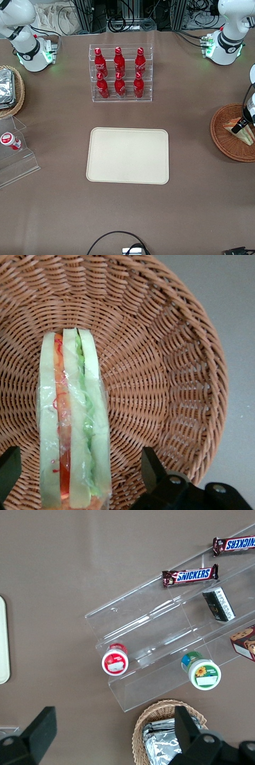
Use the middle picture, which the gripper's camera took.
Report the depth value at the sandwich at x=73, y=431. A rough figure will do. ~14 cm
